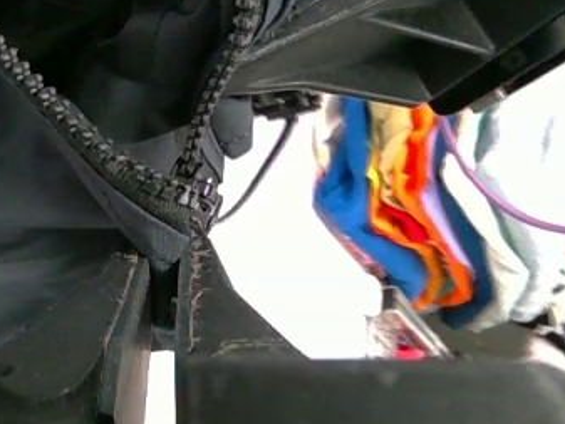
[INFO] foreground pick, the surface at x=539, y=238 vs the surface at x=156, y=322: the surface at x=156, y=322
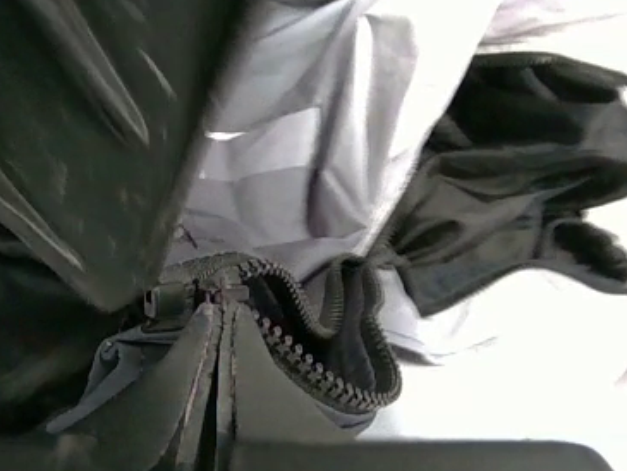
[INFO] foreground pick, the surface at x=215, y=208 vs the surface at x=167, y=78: the surface at x=167, y=78
